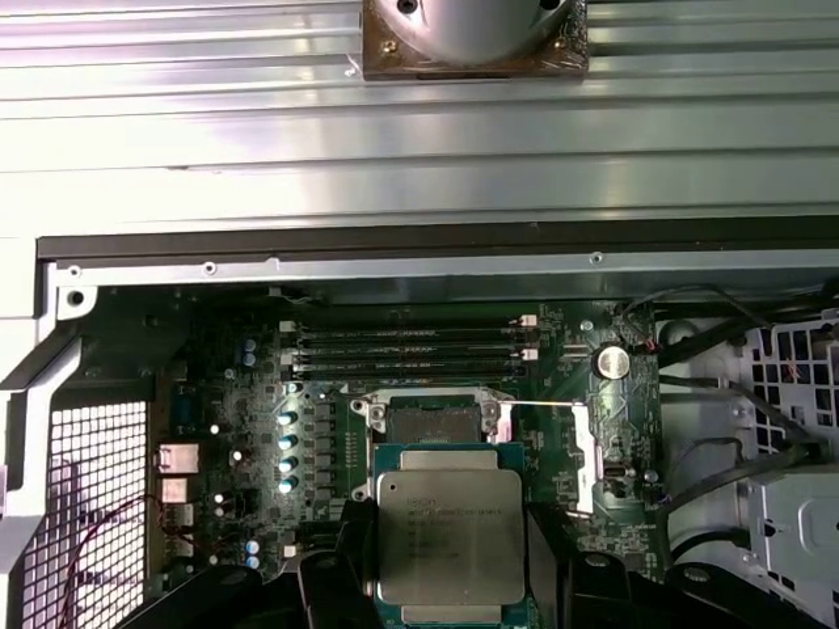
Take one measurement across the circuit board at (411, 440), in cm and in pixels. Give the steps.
Real size ≈ 28.6 cm
Edge pixels: (198, 440), (661, 440)
Size in pixels = 661 - 198 = 463 px
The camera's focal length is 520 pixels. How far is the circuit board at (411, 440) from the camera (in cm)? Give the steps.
Distance = focal length * real size / size in pixels = 520 * 28.6 / 463 = 32.1 cm
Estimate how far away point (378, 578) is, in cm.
14.9
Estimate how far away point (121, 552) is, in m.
0.265
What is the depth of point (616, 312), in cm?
32.8
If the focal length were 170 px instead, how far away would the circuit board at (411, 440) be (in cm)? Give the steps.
Distance = focal length * real size / size in pixels = 170 * 28.6 / 463 = 10.5 cm
